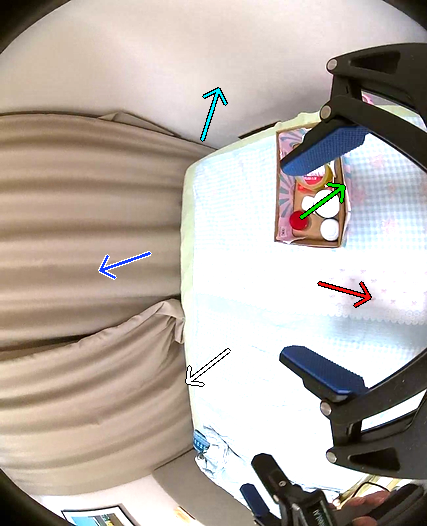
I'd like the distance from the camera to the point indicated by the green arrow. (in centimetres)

37.4

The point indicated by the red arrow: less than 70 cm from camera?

Yes.

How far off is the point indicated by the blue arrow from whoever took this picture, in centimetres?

73.5

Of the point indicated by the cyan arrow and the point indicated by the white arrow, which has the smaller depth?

point indicated by the cyan arrow

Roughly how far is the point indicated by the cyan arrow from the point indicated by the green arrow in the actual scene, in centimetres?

56.9

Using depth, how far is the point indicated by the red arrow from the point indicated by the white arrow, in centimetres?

104.4

